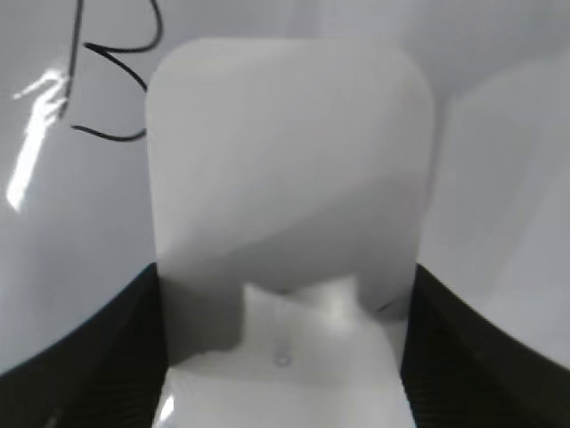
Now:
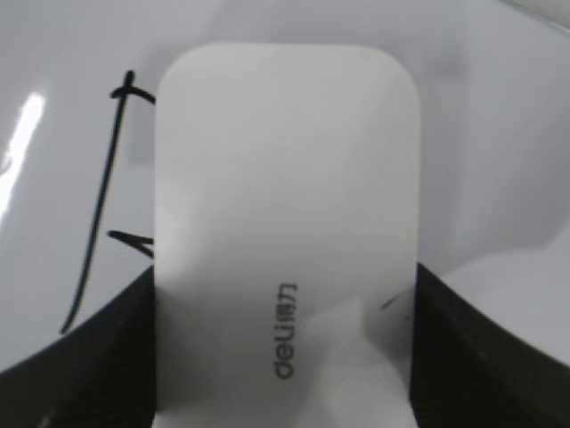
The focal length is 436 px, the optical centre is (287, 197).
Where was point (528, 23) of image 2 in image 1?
out of view
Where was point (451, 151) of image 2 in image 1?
out of view
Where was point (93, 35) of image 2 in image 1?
out of view
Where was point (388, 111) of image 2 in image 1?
out of view
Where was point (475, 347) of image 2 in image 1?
on the gripper
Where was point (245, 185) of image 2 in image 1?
out of view
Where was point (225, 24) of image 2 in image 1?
out of view
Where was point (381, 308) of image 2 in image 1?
moved
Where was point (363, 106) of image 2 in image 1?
out of view
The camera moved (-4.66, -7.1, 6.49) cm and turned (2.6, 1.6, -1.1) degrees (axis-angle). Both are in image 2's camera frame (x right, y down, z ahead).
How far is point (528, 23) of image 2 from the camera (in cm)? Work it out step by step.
In image 1: out of view, so can't triangulate
Estimated depth ≈ 12.8 cm
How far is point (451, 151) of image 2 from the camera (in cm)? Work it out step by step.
In image 1: out of view, so can't triangulate
Estimated depth ≈ 13.4 cm
